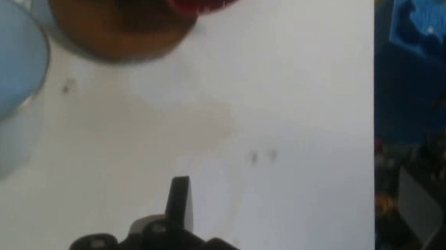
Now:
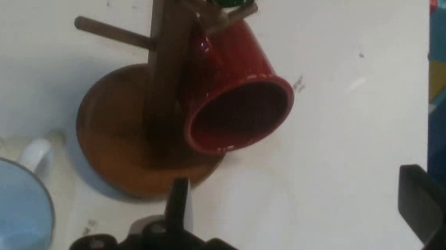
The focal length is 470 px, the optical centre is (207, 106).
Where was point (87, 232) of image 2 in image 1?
[66, 90]
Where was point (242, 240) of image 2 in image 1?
[215, 99]
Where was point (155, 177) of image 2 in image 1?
[129, 41]
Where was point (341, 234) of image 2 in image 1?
[303, 94]
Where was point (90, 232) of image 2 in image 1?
[69, 91]
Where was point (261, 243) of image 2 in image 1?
[233, 101]
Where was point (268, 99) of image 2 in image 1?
out of view
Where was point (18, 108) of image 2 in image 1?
out of view
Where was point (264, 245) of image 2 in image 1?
[235, 103]
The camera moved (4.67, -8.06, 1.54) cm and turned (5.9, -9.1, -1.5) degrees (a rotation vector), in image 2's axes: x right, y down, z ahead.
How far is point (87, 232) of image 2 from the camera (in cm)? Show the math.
In image 1: (66, 90)
Lens distortion: small
Without the rotation = (66, 90) rotated by (-5.9, 9.1, 1.5) degrees = (144, 136)
Parallax in y = 136 - 232 = -96 px
Pixels from centre = 136 - 106 = 30 px
Depth = (focal length × move down - pixels from centre × move ahead) / parallax = (470 × (-8.06) - 30 × 1.54) / (-96) = (-3788.2 - 46.2) / (-96) = -3834.4 / (-96) = 39.9 cm
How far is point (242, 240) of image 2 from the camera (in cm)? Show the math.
In image 1: (215, 99)
Lens distortion: small
Without the rotation = (215, 99) rotated by (-5.9, 9.1, 1.5) degrees = (290, 149)
Parallax in y = 149 - 240 = -91 px
Pixels from centre = 149 - 106 = 43 px
Depth = (focal length × move down - pixels from centre × move ahead) / parallax = (470 × (-8.06) - 43 × 1.54) / (-91) = (-3788.2 - 66.22) / (-91) = -3854.42 / (-91) = 42.4 cm
